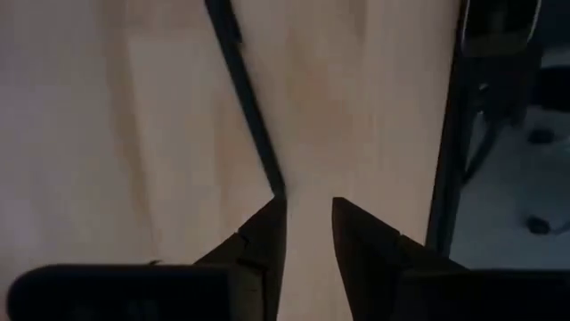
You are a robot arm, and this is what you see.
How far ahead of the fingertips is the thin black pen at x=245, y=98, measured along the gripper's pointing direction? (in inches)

3.2 inches or so.

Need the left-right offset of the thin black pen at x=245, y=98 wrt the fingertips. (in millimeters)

36 millimeters left or so.

